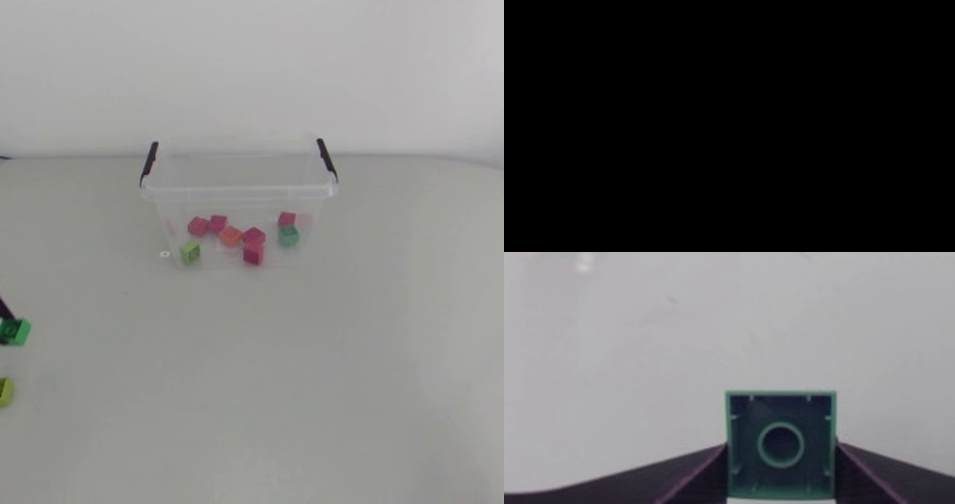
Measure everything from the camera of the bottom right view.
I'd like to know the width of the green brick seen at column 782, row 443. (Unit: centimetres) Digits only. 3.1
